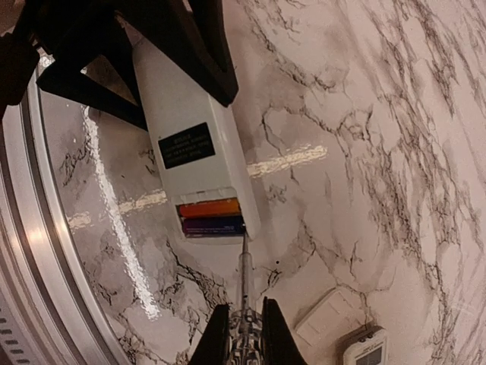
How wide must the gripper open to fit around the dark blue battery? Give it in centimeters. Just the number. Answer: 1.1
What's the range from the camera to the dark blue battery? Give it in centimeters. Just the number. Answer: 14.5
